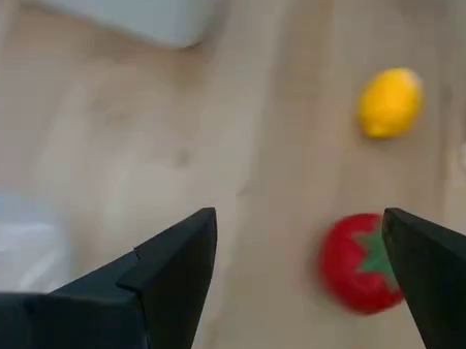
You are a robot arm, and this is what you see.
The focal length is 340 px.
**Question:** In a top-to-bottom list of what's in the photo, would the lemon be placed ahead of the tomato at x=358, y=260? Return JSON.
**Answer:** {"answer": "yes"}

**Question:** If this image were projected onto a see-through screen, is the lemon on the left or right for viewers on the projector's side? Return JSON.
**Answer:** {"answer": "right"}

